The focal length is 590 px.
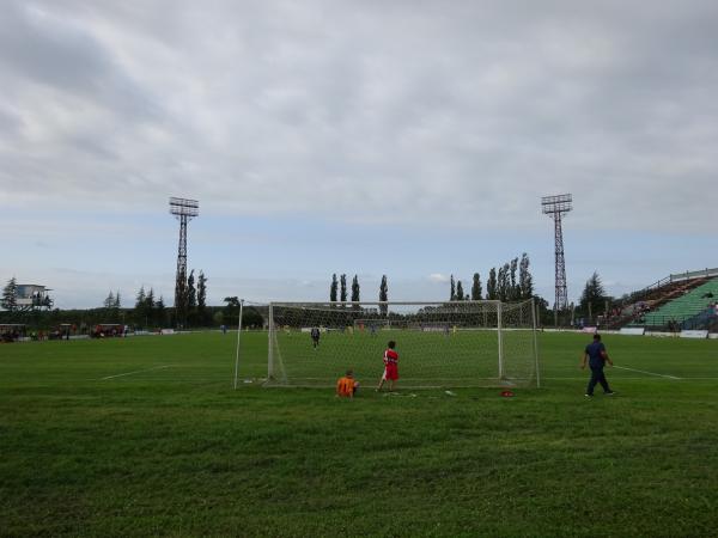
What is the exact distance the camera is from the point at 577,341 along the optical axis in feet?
140

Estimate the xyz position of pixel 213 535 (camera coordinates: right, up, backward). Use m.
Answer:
(-1.38, -2.53, -5.61)

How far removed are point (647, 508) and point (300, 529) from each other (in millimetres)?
3528

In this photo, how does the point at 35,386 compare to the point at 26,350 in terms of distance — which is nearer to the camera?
the point at 35,386

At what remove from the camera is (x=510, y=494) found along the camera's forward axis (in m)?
6.56

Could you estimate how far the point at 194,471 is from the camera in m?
7.54

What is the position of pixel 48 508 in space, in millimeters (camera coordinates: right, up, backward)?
(-3379, -2611, -6418)

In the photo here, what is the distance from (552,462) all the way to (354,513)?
9.72ft

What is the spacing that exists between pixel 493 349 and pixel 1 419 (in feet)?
68.7

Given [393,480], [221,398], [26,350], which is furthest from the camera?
[26,350]

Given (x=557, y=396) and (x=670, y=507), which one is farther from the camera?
(x=557, y=396)

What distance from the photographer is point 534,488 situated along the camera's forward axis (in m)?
6.73

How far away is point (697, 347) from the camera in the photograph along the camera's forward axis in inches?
1313

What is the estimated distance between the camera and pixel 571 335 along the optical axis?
58062 mm

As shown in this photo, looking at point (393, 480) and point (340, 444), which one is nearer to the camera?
point (393, 480)

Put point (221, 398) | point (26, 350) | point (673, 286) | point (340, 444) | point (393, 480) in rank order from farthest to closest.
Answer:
point (673, 286) > point (26, 350) > point (221, 398) > point (340, 444) > point (393, 480)

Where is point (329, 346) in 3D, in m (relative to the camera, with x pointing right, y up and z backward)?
(-1.23, -3.23, -24.69)

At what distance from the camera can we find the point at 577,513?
5.97m

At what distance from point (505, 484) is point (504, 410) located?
4174 mm

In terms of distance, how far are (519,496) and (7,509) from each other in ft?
18.2

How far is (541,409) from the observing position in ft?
36.5

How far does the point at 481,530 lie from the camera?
558cm

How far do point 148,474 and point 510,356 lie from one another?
16.8 metres
